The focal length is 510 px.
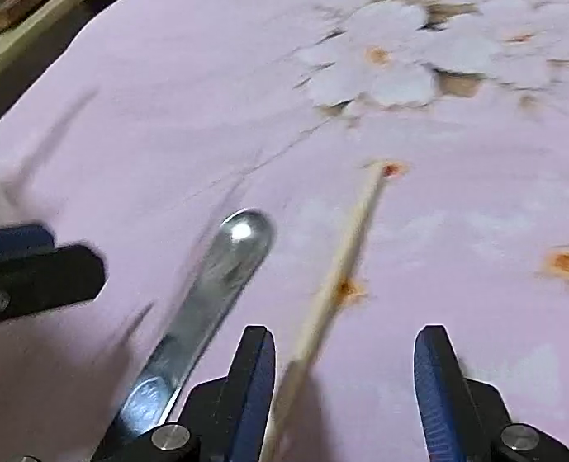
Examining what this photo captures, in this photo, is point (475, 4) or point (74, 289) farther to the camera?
point (475, 4)

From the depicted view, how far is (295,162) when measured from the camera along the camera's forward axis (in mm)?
198

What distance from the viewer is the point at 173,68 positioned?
295mm

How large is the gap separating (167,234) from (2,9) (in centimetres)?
52.8

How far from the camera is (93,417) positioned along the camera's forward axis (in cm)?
15.3

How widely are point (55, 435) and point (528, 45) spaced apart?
0.827 feet

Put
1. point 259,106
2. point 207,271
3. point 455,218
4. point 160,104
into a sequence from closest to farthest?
point 455,218, point 207,271, point 259,106, point 160,104

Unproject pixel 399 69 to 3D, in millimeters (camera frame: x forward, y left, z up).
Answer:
(221, -52, 74)

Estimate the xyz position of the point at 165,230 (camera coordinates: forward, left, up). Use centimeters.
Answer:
(19.9, 4.8, 0.0)

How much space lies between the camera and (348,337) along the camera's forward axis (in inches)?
5.60

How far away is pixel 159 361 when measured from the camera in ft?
0.521

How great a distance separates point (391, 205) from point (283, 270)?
42mm

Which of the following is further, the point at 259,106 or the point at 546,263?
the point at 259,106

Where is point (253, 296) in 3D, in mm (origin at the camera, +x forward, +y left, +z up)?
(163, 10, -21)

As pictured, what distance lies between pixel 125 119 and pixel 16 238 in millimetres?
120

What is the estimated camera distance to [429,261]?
14.8 cm

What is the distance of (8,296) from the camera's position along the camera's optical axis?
0.399 feet

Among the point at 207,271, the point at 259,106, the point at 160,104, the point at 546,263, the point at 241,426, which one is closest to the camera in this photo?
the point at 241,426

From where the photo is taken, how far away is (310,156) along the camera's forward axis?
7.79 inches

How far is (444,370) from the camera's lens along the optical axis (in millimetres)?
95

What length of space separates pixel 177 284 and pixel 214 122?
0.094m

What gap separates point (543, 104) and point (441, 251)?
83 millimetres
